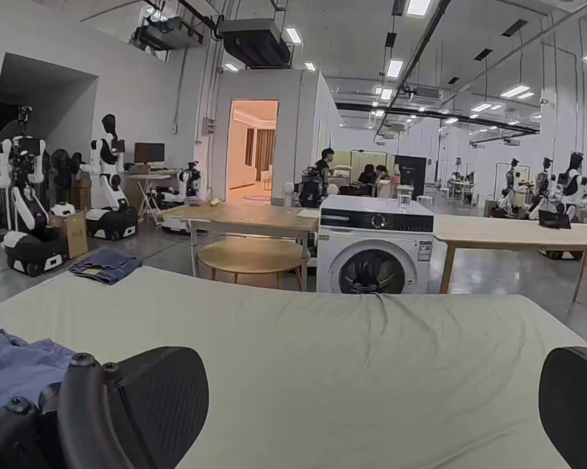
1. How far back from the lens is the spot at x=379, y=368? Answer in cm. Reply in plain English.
The spot at x=379, y=368 sits 67 cm from the camera.
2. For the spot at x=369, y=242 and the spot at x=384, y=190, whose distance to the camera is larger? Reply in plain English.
Seen from the camera, of the spot at x=369, y=242 and the spot at x=384, y=190 the further one is the spot at x=384, y=190.
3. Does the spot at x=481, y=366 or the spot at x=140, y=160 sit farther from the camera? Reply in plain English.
Depth comparison of the spot at x=481, y=366 and the spot at x=140, y=160: the farther is the spot at x=140, y=160.
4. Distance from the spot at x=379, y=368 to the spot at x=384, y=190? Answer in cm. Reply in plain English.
The spot at x=384, y=190 and the spot at x=379, y=368 are 140 cm apart.
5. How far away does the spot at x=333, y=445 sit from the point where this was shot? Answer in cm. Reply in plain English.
The distance from the camera to the spot at x=333, y=445 is 46 cm.
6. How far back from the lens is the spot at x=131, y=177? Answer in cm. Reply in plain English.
Relative to the camera, the spot at x=131, y=177 sits at a depth of 440 cm.
